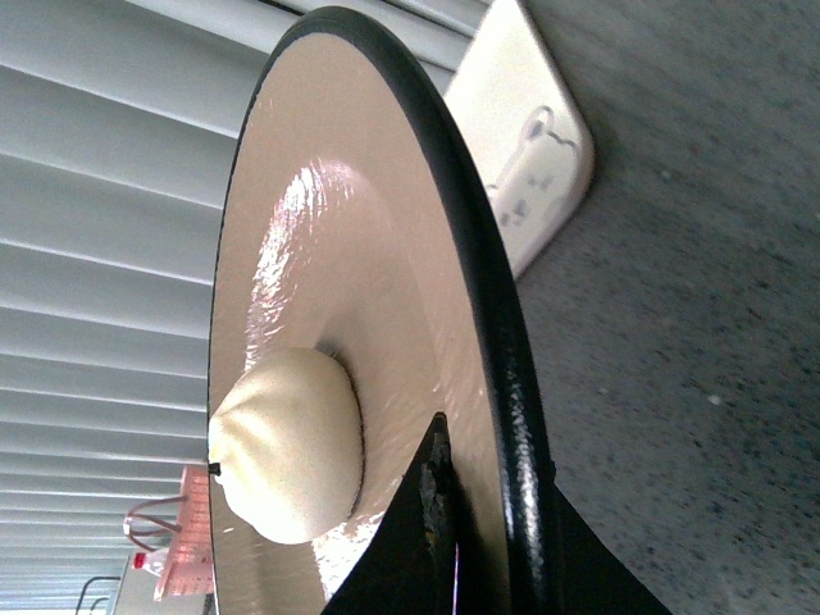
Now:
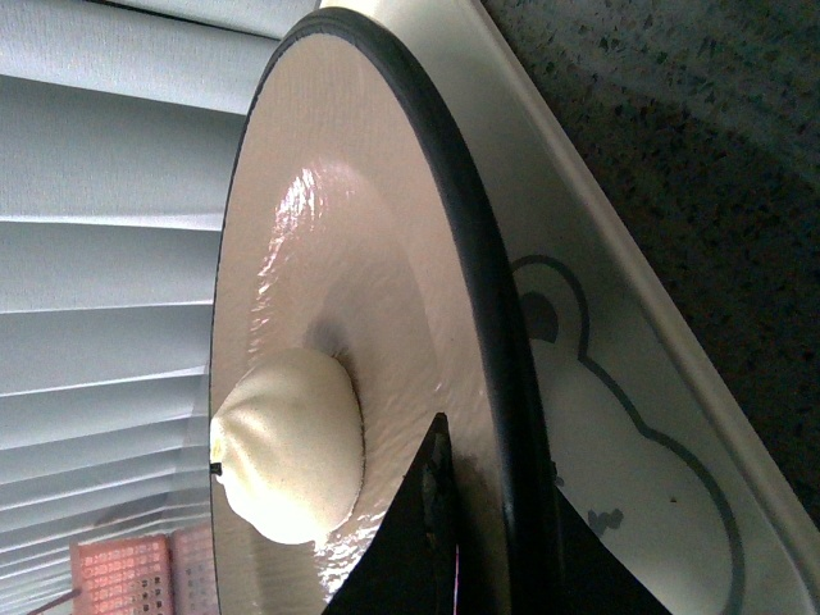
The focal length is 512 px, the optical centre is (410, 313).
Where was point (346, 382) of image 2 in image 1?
moved
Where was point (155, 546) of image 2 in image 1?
hidden
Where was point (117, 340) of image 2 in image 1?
hidden
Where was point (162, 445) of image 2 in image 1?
hidden
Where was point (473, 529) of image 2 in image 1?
on the gripper
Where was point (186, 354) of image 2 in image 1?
hidden
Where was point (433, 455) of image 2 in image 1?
on the gripper
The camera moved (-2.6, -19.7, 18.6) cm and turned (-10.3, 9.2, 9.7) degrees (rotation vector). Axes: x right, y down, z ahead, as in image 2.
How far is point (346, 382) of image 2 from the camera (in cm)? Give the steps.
In image 1: it moved, so can't triangulate
Depth by eye ≈ 16.0 cm
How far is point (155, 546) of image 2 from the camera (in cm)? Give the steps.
In image 1: hidden, so can't triangulate
Depth by eye ≈ 105.3 cm
